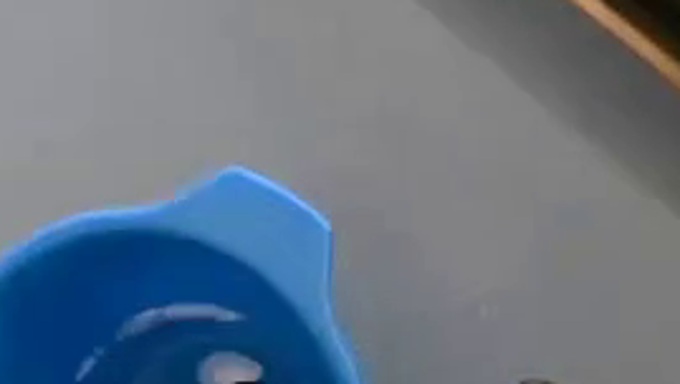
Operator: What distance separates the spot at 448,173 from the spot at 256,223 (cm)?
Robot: 4.3 cm
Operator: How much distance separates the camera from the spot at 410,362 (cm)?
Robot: 12.5 cm
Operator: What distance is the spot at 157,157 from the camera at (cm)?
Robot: 14.2 cm
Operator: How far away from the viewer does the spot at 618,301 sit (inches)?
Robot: 4.8 in
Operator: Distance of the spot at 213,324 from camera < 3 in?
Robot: no
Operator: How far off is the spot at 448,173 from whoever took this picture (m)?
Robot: 0.132 m
